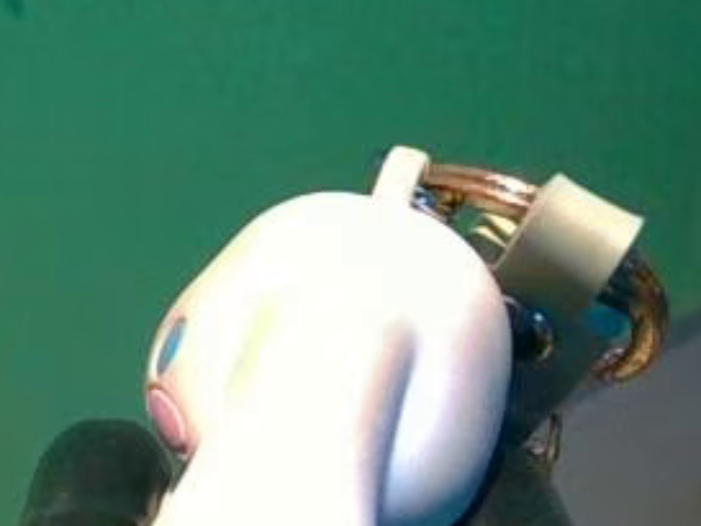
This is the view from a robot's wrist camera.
Seen from the camera, the white plush charm at column 322, row 447 lies at a depth of 6.8cm.
Seen from the camera, pixel column 178, row 434 lies at a depth of 7.5cm.
Seen from the camera, pixel column 3, row 55 lies at a depth of 33.9cm.
Seen from the camera, pixel column 283, row 283 lies at a depth of 7.6cm.
Seen from the camera, pixel column 222, row 499 lies at a depth of 6.7cm.
